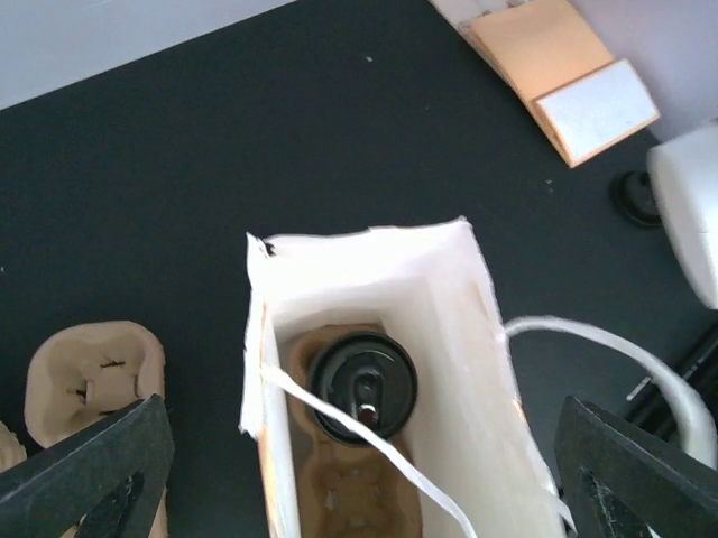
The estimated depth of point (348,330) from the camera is 43.9 cm.
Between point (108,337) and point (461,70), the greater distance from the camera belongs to point (461,70).
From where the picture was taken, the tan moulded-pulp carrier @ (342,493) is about 41.6 cm away.
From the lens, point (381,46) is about 64.1 cm away.
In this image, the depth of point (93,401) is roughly 40.7 cm.
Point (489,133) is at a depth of 61.6 cm.
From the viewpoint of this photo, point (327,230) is 52.3 cm away.
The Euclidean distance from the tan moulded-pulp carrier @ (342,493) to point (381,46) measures 58.8 cm.
